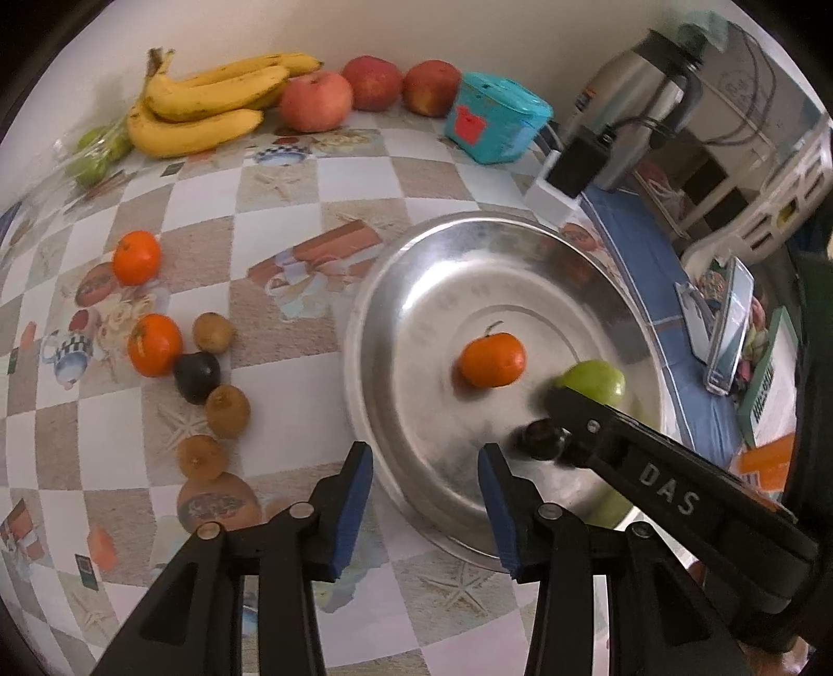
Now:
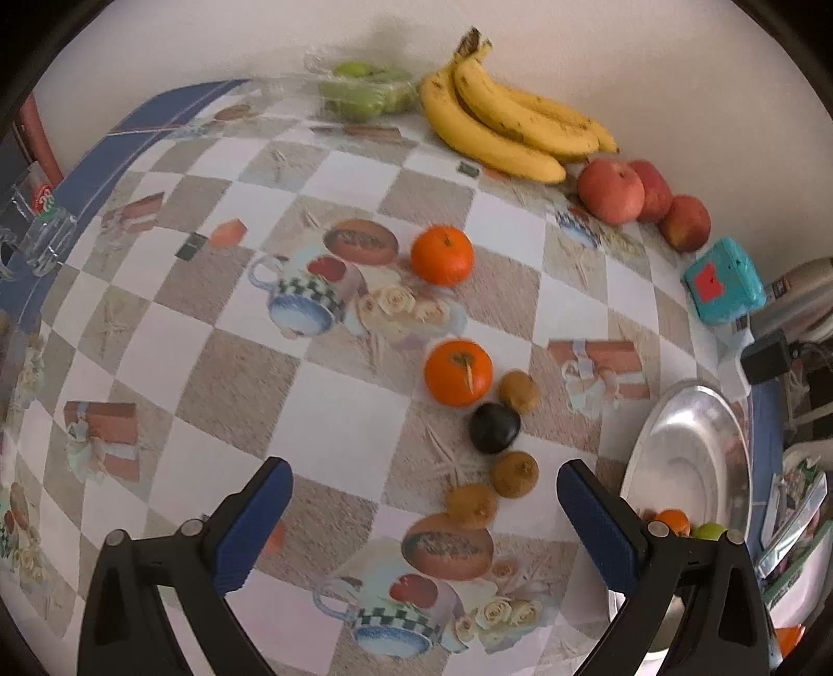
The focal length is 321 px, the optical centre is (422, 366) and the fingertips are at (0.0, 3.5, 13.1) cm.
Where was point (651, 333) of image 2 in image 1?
[390, 201]
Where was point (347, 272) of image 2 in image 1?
[89, 315]
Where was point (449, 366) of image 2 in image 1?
[133, 344]
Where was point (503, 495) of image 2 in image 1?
[221, 436]
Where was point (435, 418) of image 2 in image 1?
[159, 393]
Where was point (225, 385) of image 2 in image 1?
[51, 448]
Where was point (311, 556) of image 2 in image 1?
[133, 555]
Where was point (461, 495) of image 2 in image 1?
[179, 450]
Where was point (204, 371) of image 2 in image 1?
[40, 446]
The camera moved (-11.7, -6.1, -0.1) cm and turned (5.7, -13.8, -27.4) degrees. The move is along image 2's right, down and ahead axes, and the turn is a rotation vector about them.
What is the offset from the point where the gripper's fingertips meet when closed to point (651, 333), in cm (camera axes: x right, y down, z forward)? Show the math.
Same point in image 1: (390, 201)
Lens distortion: too large to triangulate
Estimated depth ~ 22.8 cm
Right of the camera ~ 20.2 cm
Down from the camera ~ -2.9 cm
From the fingertips = (right, down, depth) - fingertips = (20.2, -2.9, 22.8) - (0.0, 3.5, 13.1) = (20.2, -6.4, 9.7) cm
Would the fingertips close on that exact spot? no
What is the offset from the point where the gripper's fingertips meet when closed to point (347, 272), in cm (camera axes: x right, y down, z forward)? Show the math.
Same point in image 1: (89, 315)
Lens distortion: too large to triangulate
Estimated depth ~ 19.4 cm
Right of the camera ~ -4.7 cm
Down from the camera ~ -6.0 cm
From the fingertips = (right, down, depth) - fingertips = (-4.7, -6.0, 19.4) - (0.0, 3.5, 13.1) = (-4.7, -9.5, 6.3) cm
Would the fingertips close on that exact spot? no
